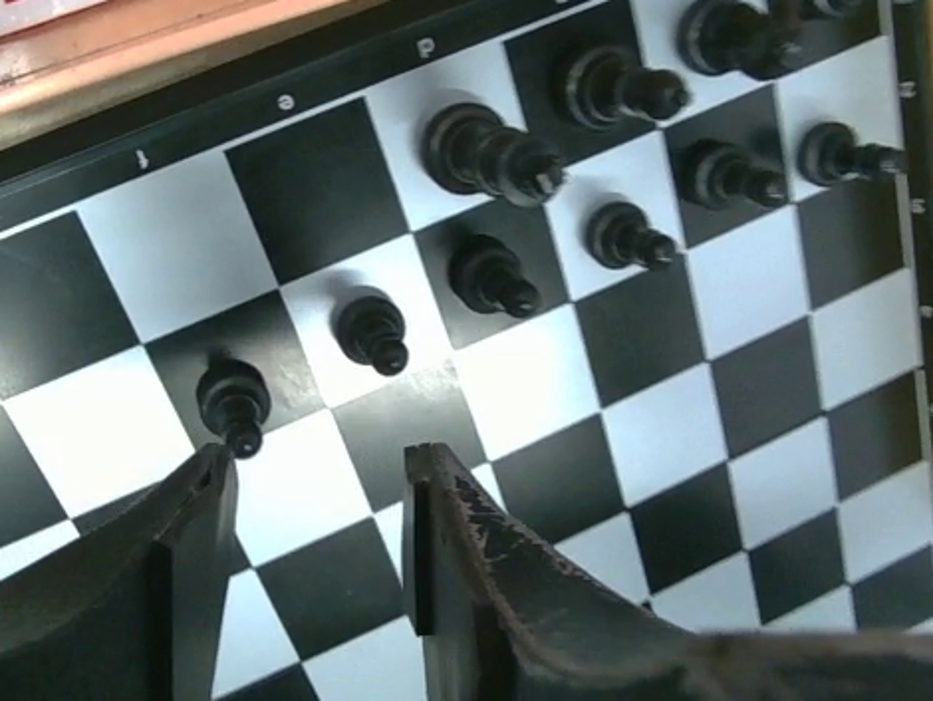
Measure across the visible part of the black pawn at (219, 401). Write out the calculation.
Physical size ≈ 1.7 cm
Opposite edges: (194, 392), (267, 419)
Size in the image = √((267 - 194)² + (419 - 392)²) = 78 px
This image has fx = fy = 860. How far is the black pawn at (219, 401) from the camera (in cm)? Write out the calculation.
Distance = focal length × physical size / size in the image = 860 × 1.7 / 78 = 18.7 cm
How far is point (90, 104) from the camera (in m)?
0.17
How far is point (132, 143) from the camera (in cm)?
16.8
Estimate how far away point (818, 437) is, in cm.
23.8
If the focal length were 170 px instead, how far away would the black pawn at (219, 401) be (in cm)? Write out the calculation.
Distance = focal length × physical size / size in the image = 170 × 1.7 / 78 = 3.7 cm
